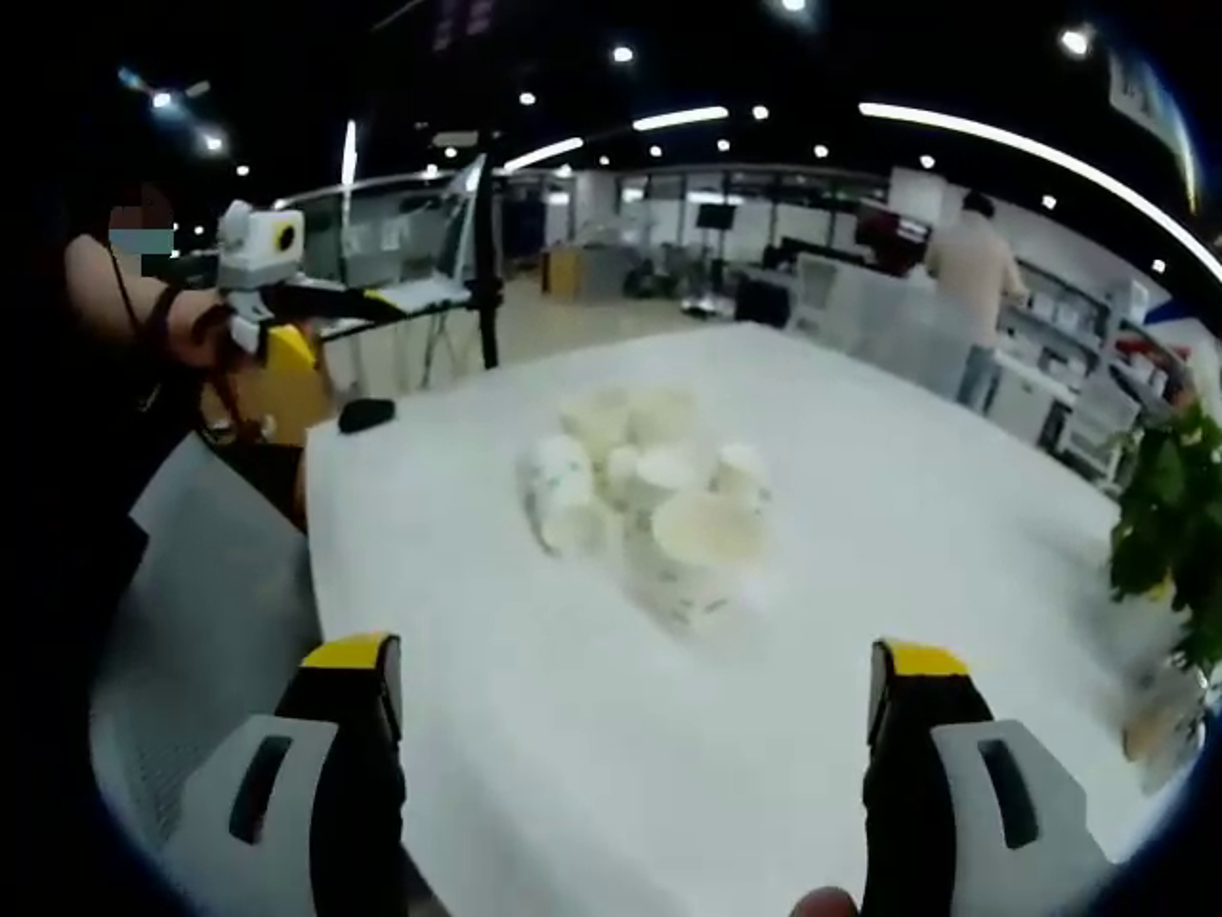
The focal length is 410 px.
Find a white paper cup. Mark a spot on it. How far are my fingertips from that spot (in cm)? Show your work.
Where the fingertips would meet: at (664, 631), depth ≈ 12.8 cm
White paper cup: at (562, 505), depth ≈ 32.1 cm
Forward = object depth - fingertip depth = 32.1 - 12.8 = 19.3 cm
Right of the fingertips ≈ -6.6 cm
Down from the fingertips ≈ -2.3 cm
Straight-line distance = √(forward² + right² + down²) = √(19.3² + (-6.6)² + (-2.3)²) = 20.5 cm
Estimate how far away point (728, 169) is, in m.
4.334
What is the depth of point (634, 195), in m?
4.725
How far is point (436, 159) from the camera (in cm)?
409.7
